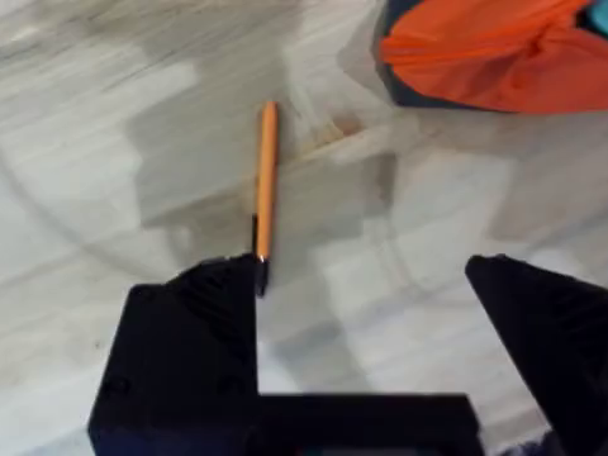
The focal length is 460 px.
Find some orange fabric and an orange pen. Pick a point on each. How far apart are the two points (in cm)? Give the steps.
Orange fabric: at (492, 55), depth ≈ 26.0 cm
Orange pen: at (269, 132), depth ≈ 32.4 cm
Gap across the image ≈ 12.8 cm
Depth gap = 32.4 − 26.0 = 6.4 cm
Distance = √(gap across the image² + depth gap²) = √(12.8² + 6.4²) = 14.3 cm
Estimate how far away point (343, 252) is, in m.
0.370
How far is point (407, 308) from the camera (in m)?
0.395
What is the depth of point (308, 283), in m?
0.373
